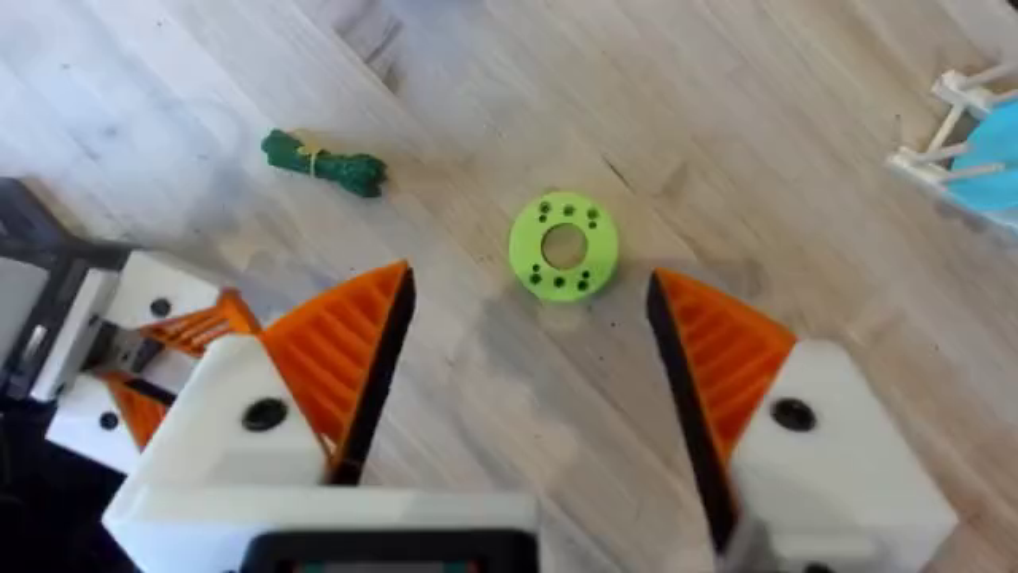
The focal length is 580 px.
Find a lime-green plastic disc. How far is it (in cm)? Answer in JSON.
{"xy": [565, 245], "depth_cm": 48.9}
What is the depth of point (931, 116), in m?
0.479
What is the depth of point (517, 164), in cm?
49.5
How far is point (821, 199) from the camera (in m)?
0.483
